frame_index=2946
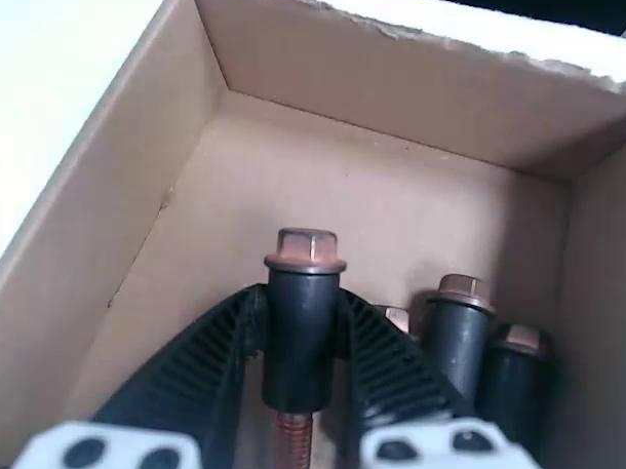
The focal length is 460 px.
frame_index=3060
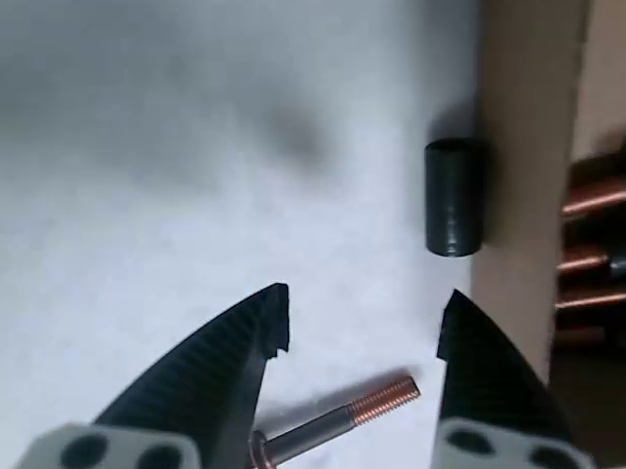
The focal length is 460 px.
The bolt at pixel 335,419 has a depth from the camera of 183 mm.
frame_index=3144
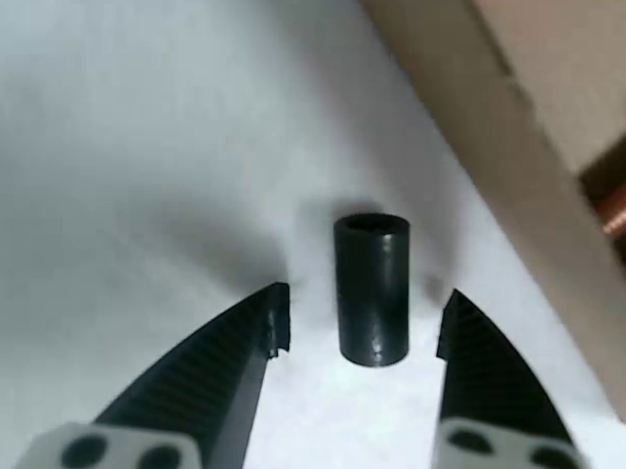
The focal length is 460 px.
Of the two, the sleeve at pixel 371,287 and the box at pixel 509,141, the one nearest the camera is the box.
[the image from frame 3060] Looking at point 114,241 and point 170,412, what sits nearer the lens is point 170,412.
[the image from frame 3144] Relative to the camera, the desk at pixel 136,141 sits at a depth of 112 mm.
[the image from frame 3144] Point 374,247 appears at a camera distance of 109 mm.
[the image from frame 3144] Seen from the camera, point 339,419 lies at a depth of 138 mm.
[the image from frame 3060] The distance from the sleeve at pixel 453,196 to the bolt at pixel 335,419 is 100 mm.
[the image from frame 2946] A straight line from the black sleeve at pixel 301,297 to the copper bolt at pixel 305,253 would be 12 mm long.
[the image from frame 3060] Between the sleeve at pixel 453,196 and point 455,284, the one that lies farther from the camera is point 455,284.
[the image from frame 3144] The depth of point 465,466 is 71 mm.
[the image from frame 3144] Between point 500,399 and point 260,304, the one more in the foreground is point 500,399.
